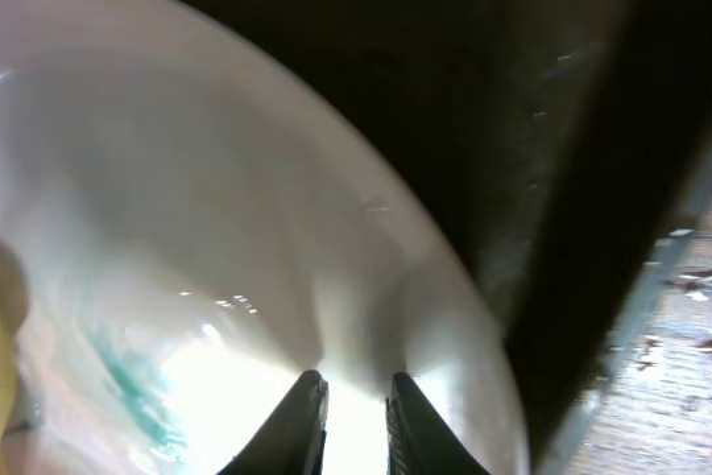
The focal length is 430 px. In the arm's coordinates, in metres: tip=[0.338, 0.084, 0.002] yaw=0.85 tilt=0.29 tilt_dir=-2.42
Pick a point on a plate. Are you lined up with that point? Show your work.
Plate: pixel (199, 198)
Spot straight below the gripper: (363, 367)
Gap right in the image ≈ -0.041 m
Gap up in the image ≈ 0.038 m
Image right, in the arm's axes = (cos(yaw), sin(yaw)) = (cos(0.85), sin(0.85)) = (0.660, 0.751)
Image up, in the arm's axes = (-sin(yaw), cos(yaw)) = (-0.751, 0.660)
Move = gap right · image right + gap up · image up = -0.041 · (0.660, 0.751) + 0.038 · (-0.751, 0.660) = (-0.056, -0.006) m
Target = tip + move = (0.338, 0.084) + (-0.056, -0.006) = (0.282, 0.078) m
Length of the move = √((-0.056)² + (-0.006)²) = 0.056 m
Lined up (within 0.02 m)? 0.056 ≥ 0.02, so no
